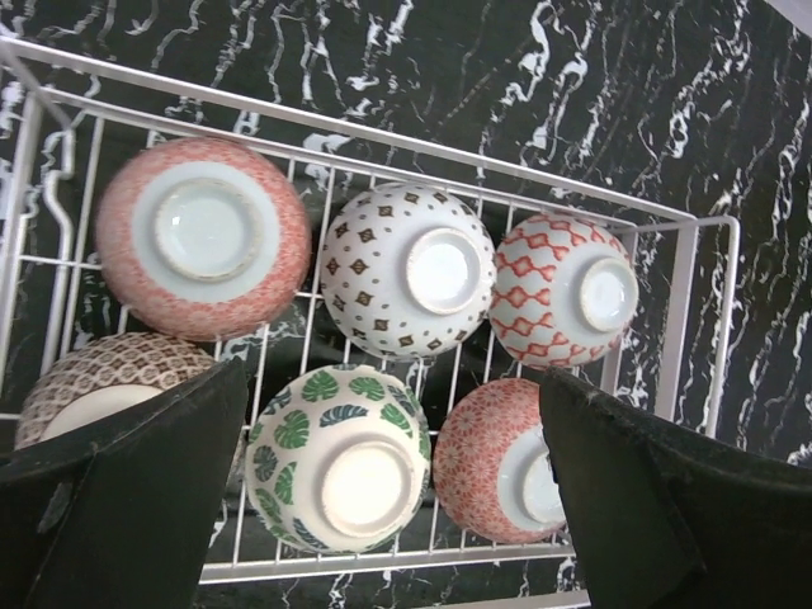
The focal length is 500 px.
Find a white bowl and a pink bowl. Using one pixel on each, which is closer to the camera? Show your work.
White bowl: pixel (407, 275), depth ≈ 26.8 cm
Pink bowl: pixel (495, 485), depth ≈ 30.9 cm
Depths: 26.8 < 30.9
Closer: white bowl
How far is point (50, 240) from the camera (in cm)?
29.8
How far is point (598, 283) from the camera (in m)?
0.315
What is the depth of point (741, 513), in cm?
6.0
